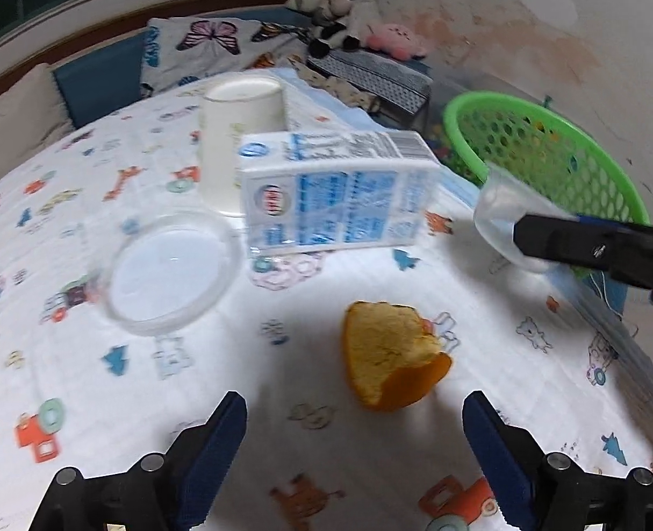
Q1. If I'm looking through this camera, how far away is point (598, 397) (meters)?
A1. Maybe 0.147 meters.

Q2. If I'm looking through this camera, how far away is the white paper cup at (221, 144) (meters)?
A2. Maybe 0.186 meters.

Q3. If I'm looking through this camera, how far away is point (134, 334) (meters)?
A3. Maybe 0.158 meters.

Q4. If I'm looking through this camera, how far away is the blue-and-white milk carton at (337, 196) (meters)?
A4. Maybe 0.173 meters.

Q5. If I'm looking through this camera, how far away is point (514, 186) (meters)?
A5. Maybe 0.125 meters.

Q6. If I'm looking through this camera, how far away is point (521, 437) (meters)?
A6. Maybe 0.070 meters.

